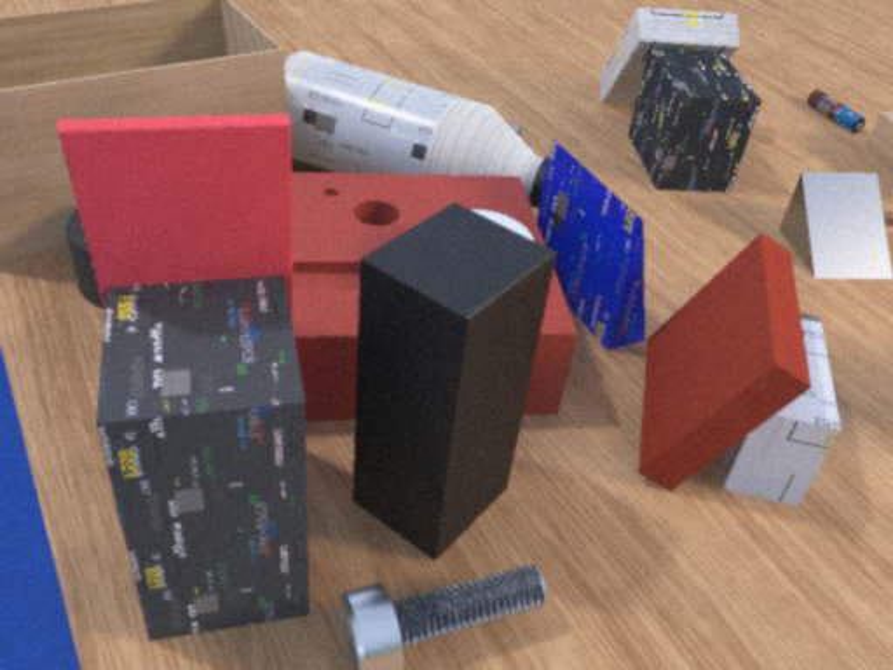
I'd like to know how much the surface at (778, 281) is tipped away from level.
25°.
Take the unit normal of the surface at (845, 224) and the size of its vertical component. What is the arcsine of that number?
52°.
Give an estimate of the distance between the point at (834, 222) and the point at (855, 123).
18.7 cm.
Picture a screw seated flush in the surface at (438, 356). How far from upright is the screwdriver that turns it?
90°.
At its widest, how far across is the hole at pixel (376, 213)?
2.3 cm.
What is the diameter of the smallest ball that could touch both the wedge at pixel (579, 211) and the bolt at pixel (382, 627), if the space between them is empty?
15.3 cm.
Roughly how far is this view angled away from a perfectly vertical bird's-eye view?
50°.
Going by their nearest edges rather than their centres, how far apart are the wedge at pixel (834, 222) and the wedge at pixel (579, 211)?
13.2 cm.
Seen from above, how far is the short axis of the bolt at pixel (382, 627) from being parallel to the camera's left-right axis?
65°.
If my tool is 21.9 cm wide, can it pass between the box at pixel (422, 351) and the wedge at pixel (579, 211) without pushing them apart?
Nope.
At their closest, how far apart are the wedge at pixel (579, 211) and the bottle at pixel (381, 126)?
1.0 cm.
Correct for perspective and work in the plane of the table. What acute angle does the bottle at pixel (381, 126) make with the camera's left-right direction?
26°.
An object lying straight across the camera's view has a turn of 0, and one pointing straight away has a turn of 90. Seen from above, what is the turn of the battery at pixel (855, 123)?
67°.
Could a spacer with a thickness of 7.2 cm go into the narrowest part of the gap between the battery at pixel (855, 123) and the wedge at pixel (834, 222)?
Yep.
